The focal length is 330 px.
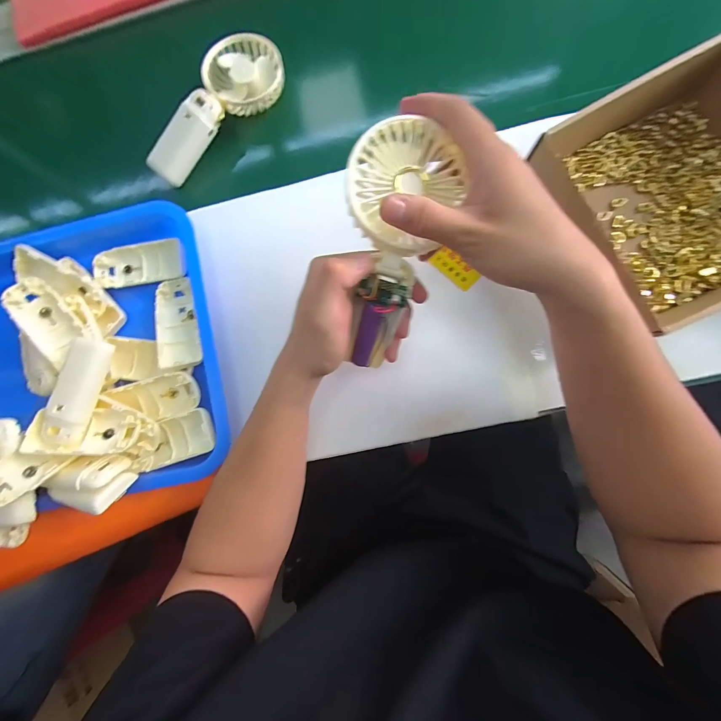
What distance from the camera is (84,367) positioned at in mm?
322

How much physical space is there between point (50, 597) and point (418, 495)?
669 millimetres

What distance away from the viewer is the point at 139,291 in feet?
1.33

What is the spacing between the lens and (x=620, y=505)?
0.26 m

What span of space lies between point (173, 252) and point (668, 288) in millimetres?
517

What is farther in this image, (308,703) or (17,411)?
(17,411)

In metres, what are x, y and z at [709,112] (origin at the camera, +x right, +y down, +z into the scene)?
(0.349, -0.248, 0.326)

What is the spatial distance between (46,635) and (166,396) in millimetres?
591

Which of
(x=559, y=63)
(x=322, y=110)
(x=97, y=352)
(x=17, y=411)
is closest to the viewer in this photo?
(x=97, y=352)

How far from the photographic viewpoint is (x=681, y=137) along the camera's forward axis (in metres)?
0.34

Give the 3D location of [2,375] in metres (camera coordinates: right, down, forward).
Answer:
(-0.465, 0.020, 0.422)

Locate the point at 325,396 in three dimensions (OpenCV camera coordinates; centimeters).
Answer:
(-3.8, 3.9, 35.7)

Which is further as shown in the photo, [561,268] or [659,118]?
[659,118]

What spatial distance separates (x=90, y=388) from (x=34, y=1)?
0.53m

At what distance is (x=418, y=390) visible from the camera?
14.40 inches

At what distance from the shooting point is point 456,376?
359mm

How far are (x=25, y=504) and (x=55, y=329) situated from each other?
0.18 metres

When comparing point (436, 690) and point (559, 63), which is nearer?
point (436, 690)

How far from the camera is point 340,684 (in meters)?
0.21

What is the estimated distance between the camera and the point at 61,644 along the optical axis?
1.914ft

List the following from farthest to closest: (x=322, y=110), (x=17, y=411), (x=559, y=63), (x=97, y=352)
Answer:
(x=322, y=110) > (x=559, y=63) > (x=17, y=411) > (x=97, y=352)

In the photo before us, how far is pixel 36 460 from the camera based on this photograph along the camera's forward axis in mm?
326

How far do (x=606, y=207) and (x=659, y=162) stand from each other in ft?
0.21
